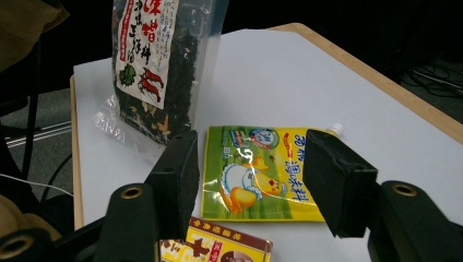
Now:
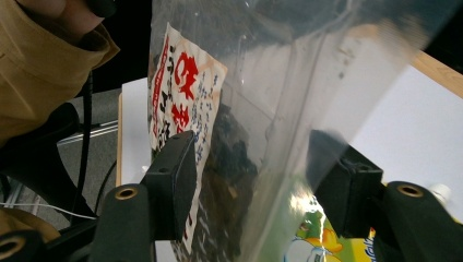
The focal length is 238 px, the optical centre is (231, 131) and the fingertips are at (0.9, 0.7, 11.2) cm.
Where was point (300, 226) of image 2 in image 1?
[237, 156]
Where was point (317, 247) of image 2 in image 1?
[250, 168]
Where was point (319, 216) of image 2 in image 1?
[251, 148]
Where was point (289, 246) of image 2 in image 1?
[229, 170]
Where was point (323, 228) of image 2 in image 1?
[254, 156]
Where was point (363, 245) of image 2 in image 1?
[284, 166]
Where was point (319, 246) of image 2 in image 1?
[251, 167]
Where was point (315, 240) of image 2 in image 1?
[248, 164]
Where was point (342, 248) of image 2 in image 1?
[269, 168]
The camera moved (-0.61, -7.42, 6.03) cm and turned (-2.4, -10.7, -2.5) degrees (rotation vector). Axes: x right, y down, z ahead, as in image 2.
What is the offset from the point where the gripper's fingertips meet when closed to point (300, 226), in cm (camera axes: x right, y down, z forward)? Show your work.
In image 1: (237, 156)
Lens distortion: small
With the camera's turn undone = (237, 156) rotated by (2.4, 10.7, 2.5) degrees = (281, 148)
Shift in y = 148 - 226 = -78 px
Pixels from centre = 148 - 131 = 17 px
Depth = (focal length · move down - pixels from centre · move ahead) / shift = (238 · (-7.42) - 17 · 6.03) / (-78) = (-1765.96 - 102.51) / (-78) = -1868.47 / (-78) = 24.0 cm
Right of the camera ≈ 7.1 cm
Down from the camera ≈ 9.7 cm
From the fingertips = (right, down, depth) - fingertips = (7.1, 9.7, 24.0) - (0.9, 0.7, 11.2) = (6.2, 9.0, 12.8) cm
Between the fingers? no
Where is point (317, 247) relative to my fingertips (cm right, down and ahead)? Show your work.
In image 1: (250, 168)
Lens distortion: small
With the camera's turn undone = (250, 168) rotated by (2.4, 10.7, 2.5) degrees = (294, 161)
Shift in y = 161 - 247 = -86 px
Pixels from centre = 161 - 131 = 30 px
Depth = (focal length · move down - pixels from centre · move ahead) / shift = (238 · (-7.42) - 30 · 6.03) / (-86) = (-1765.96 - 180.9) / (-86) = -1946.86 / (-86) = 22.6 cm
Right of the camera ≈ 8.3 cm
Down from the camera ≈ 11.2 cm
From the fingertips = (right, down, depth) - fingertips = (8.3, 11.2, 22.6) - (0.9, 0.7, 11.2) = (7.4, 10.5, 11.4) cm
Between the fingers? no
